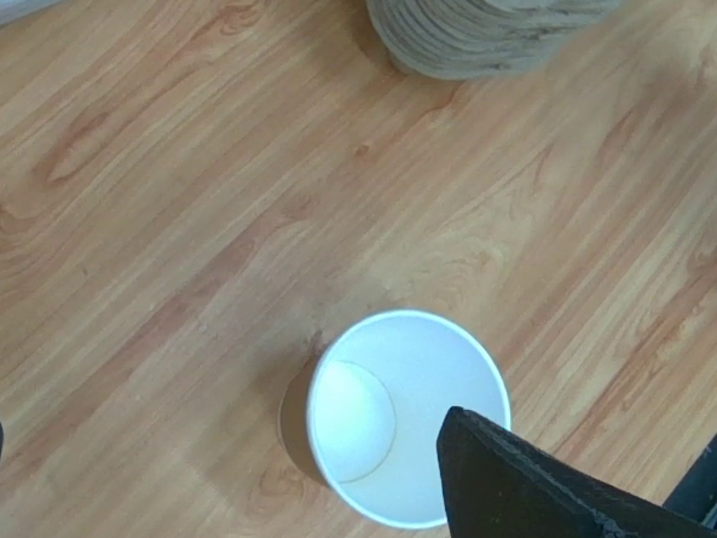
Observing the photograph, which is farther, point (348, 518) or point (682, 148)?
point (682, 148)

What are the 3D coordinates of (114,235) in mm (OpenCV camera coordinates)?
(-123, -17, 382)

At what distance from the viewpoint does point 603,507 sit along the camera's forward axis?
0.328 ft

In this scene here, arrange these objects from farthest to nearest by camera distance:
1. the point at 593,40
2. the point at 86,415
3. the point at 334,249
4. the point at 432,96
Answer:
the point at 593,40, the point at 432,96, the point at 334,249, the point at 86,415

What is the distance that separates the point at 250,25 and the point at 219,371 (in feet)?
0.62

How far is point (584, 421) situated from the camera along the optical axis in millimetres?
459

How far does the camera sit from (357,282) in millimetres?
425

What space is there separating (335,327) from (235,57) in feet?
0.51

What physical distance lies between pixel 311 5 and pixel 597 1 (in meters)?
0.15

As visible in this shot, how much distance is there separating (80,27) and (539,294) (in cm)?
28.9

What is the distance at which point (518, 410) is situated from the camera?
0.45 metres

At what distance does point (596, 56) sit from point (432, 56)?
0.15 meters

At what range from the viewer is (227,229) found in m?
0.41

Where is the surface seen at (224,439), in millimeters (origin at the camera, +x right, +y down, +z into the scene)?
(-67, 85, 381)

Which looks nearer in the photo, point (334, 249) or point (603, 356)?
point (334, 249)

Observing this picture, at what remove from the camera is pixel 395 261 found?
1.432 ft

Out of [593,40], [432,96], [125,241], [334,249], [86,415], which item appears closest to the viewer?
[86,415]

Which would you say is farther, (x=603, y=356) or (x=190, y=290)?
(x=603, y=356)

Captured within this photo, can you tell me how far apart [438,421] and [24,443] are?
19.7cm

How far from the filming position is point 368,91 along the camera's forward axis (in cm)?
45.2

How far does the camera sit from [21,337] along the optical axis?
35.5 cm

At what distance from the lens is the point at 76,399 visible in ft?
1.18

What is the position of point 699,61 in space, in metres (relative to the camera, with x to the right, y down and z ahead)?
(0.208, -0.128, 0.542)
